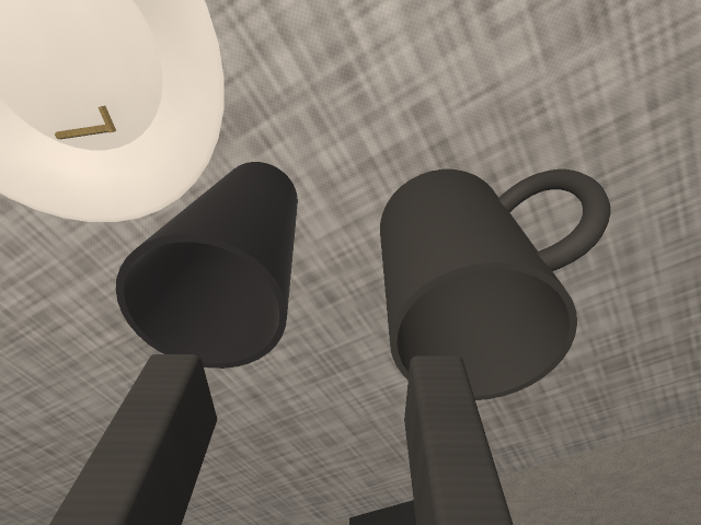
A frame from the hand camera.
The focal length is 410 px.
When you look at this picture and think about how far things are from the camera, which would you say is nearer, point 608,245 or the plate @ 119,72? the plate @ 119,72
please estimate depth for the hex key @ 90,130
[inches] approx. 8.8 in
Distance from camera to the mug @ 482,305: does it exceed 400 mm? no
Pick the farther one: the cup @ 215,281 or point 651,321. point 651,321
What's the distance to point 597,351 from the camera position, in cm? approx. 31.1 cm
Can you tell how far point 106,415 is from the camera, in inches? approx. 14.3 in
